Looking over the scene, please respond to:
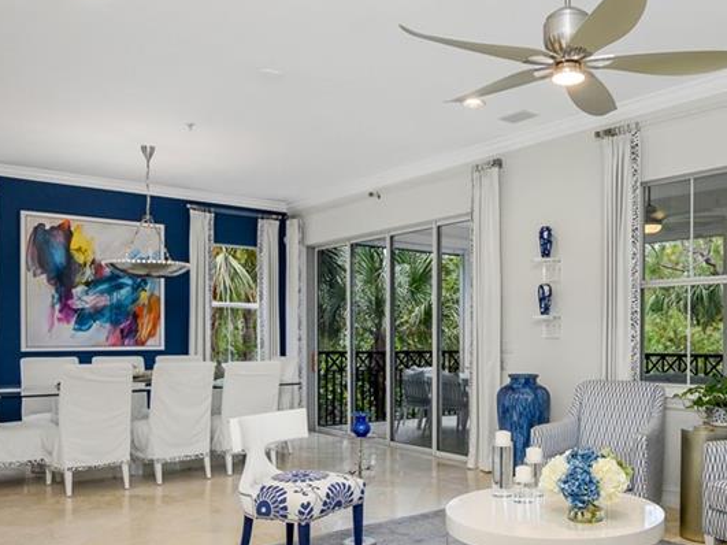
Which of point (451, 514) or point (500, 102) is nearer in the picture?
point (451, 514)

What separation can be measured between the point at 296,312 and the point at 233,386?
120 inches

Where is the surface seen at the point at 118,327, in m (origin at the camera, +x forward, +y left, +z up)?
(8.31, 2.58, -0.62)

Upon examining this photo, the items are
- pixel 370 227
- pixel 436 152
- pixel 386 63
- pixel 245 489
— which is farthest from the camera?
pixel 370 227

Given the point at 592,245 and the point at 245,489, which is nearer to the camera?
the point at 245,489

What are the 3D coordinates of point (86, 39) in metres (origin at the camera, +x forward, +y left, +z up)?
(4.41, 1.48, 1.26)

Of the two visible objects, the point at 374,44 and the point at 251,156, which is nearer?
the point at 374,44

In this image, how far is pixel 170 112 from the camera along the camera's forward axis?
5.77 m

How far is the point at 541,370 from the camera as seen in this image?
5757 mm

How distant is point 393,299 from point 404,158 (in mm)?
1572

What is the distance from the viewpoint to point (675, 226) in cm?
494

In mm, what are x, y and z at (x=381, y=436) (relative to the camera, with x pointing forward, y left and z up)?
(7933, -210, -1804)

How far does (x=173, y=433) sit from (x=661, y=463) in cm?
381

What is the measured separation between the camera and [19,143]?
22.5 feet

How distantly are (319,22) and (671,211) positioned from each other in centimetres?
273

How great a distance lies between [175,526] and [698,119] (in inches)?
170

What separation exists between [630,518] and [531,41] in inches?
103

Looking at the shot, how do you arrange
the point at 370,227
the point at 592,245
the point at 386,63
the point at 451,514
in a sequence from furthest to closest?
the point at 370,227
the point at 592,245
the point at 386,63
the point at 451,514

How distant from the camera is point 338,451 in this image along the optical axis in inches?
287

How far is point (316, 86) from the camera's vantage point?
504 cm

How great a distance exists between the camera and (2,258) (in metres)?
7.82

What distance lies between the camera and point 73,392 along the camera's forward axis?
564cm

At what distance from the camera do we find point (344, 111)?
5534 mm
